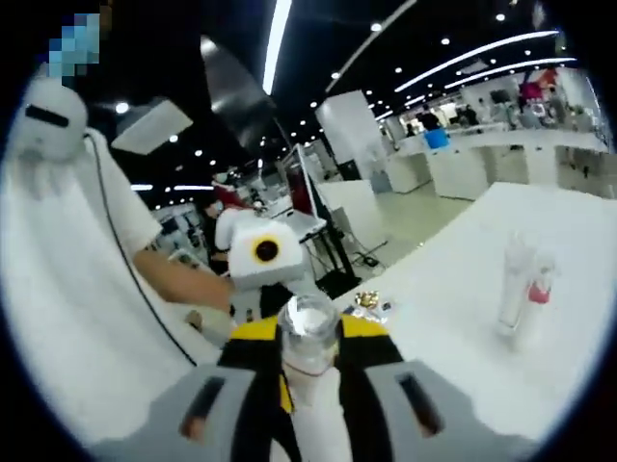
Measure pixel (182, 193) to pixel (285, 63), straight line. Give it in feet. Number only.
Answer:
13.8
Measure pixel (418, 303) to pixel (383, 169), straight line. Give it in feet. Number only.
Answer:
12.9
Measure pixel (326, 96) to pixel (420, 196), straight line. Give it in feet. Number only.
Answer:
10.8
